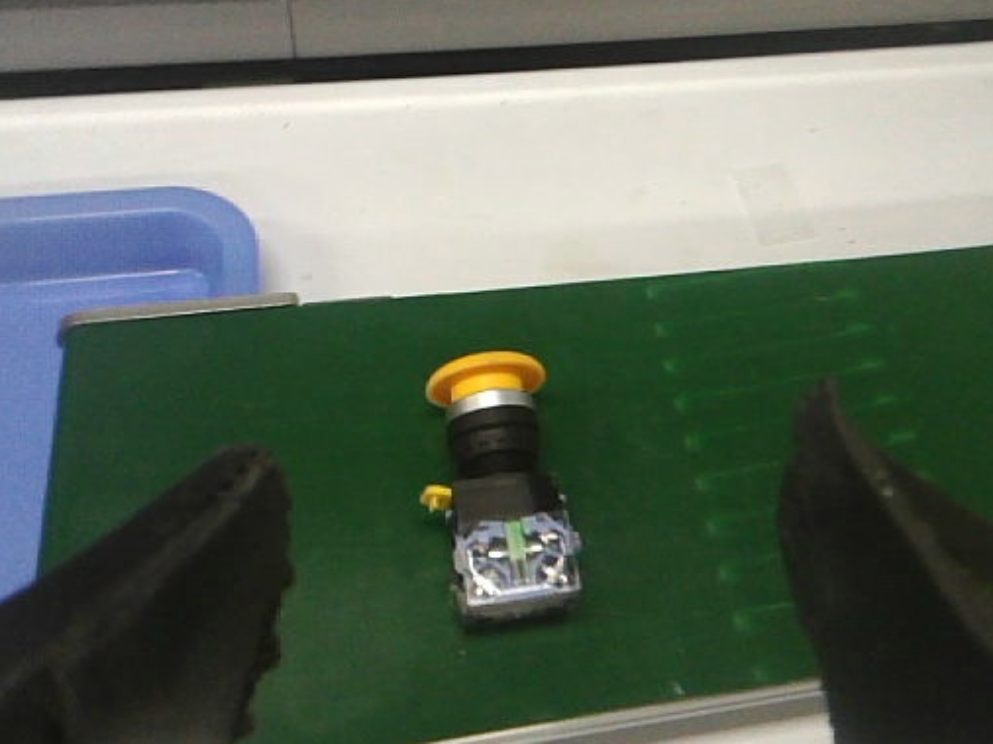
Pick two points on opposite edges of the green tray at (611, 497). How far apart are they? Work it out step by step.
Physical size ≈ 14.3 cm
Endpoints: (592, 286), (630, 706)
Size in pixels = √((630 − 592)² + (706 − 286)²) = 422 px
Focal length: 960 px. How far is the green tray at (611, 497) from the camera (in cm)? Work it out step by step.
Depth = focal length × physical size ÷ size in pixels = 960 × 14.3 ÷ 422 = 32.5 cm
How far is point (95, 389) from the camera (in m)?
0.32
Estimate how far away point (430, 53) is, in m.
0.50
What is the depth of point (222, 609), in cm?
9.3
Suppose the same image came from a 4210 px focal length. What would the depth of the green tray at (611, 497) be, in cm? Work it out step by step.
Depth = focal length × physical size ÷ size in pixels = 4210 × 14.3 ÷ 422 = 142.7 cm
